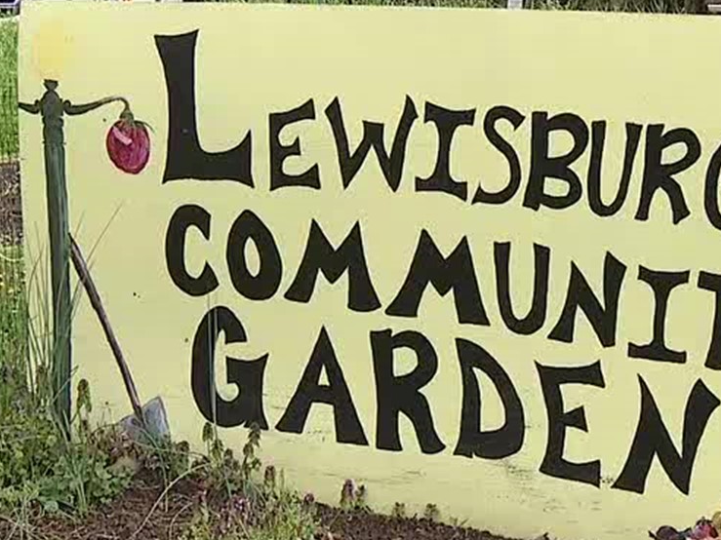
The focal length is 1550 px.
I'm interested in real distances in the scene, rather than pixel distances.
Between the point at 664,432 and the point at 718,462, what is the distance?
0.17m

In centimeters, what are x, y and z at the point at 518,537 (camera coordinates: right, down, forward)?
(45, 76, 435)

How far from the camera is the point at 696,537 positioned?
13.3 ft

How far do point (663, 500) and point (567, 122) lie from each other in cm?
106

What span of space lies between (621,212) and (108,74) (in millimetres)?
1821

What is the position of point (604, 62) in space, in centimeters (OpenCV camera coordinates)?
(65, -55, 408)

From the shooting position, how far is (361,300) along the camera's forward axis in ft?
15.1

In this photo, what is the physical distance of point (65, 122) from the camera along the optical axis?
5.14m

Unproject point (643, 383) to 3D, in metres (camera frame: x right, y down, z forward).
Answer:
(0.76, 0.31, 4.12)

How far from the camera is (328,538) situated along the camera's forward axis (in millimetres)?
4083

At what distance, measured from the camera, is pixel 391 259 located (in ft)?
14.9

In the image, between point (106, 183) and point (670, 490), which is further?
point (106, 183)

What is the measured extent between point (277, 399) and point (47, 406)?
30.0 inches

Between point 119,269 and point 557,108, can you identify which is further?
point 119,269

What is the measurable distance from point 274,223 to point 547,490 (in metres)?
1.18

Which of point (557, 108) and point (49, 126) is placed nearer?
point (557, 108)

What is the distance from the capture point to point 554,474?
14.1 ft

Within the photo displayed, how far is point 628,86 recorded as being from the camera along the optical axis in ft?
13.3

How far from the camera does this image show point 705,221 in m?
3.96

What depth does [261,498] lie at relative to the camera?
456 centimetres

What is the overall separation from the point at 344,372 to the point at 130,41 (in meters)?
1.26
